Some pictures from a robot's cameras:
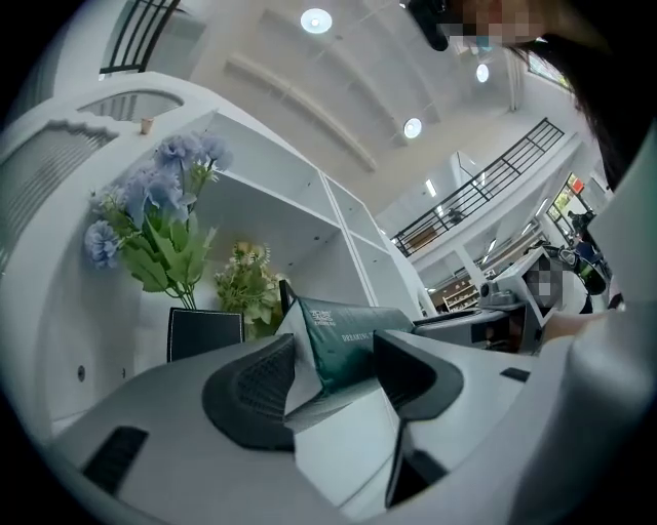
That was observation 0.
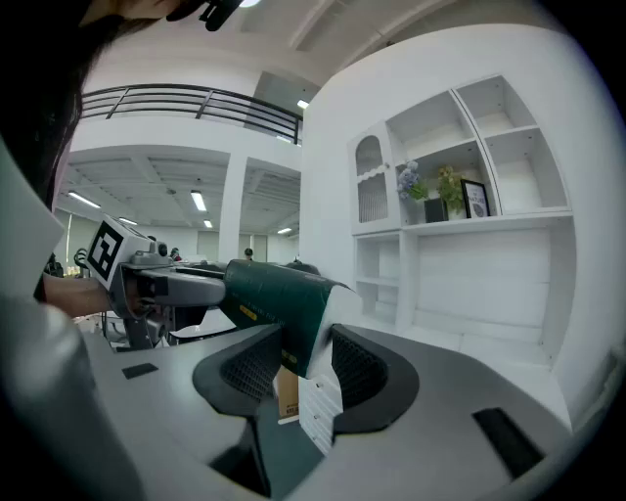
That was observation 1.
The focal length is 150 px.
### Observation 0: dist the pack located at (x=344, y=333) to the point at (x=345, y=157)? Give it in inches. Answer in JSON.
{"answer_in": 196.6}

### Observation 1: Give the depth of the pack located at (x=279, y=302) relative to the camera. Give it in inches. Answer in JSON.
{"answer_in": 4.5}

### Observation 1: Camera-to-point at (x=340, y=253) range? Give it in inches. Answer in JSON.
{"answer_in": 49.7}

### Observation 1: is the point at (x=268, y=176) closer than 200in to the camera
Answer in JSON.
{"answer": true}

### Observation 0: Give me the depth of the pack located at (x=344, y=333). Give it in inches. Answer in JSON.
{"answer_in": 3.7}

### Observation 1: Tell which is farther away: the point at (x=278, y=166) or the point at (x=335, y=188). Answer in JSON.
{"answer": "point at (x=278, y=166)"}

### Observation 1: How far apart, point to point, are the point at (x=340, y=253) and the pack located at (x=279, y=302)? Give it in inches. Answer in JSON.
{"answer_in": 46.5}

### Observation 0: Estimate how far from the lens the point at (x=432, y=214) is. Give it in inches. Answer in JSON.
{"answer_in": 156.3}

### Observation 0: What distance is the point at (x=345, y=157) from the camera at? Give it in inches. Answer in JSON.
{"answer_in": 158.8}

